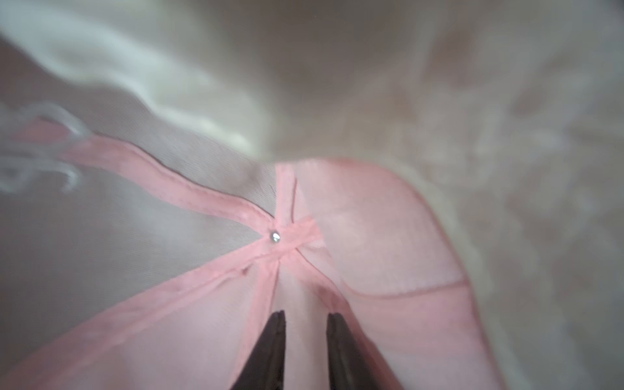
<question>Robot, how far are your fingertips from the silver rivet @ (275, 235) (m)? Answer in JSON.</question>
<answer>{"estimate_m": 0.049}</answer>
